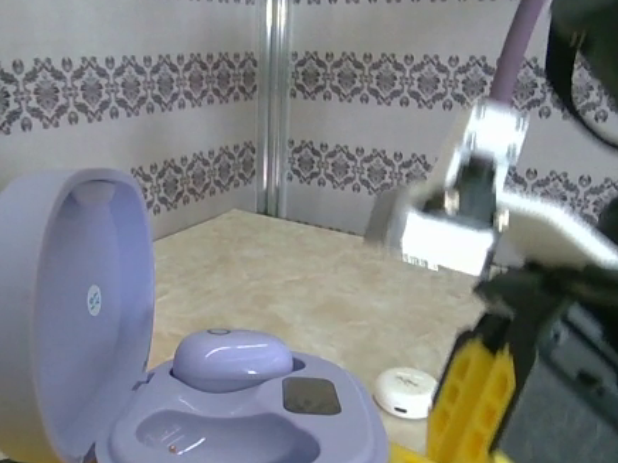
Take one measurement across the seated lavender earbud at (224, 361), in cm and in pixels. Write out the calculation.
Actual size ~ 2.0 cm
Edge pixels: (175, 359), (293, 364)
Size in the image = sqrt((293 - 175)**2 + (364 - 359)**2) = 118 px
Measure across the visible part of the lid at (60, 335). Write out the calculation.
Actual size ~ 3.5 cm
Edge pixels: (60, 172), (60, 462)
Size in the image = 462 - 172 = 290 px
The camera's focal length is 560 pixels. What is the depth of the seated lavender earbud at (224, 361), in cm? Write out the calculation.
Depth = focal length * actual size / size in the image = 560 * 2.0 / 118 = 9.5 cm
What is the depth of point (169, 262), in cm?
68.7
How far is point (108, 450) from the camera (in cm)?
7.1
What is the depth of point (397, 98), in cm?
77.7
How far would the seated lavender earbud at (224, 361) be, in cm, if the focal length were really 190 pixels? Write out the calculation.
Depth = focal length * actual size / size in the image = 190 * 2.0 / 118 = 3.2 cm
